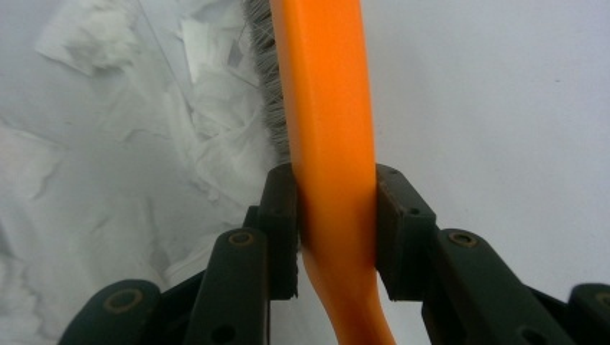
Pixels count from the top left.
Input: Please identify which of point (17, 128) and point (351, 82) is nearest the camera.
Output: Should be point (351, 82).
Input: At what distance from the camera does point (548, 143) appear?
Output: Looks like 7.1 inches.
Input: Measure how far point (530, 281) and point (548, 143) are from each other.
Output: Just about 3.2 inches.
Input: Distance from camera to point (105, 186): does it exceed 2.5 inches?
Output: Yep.
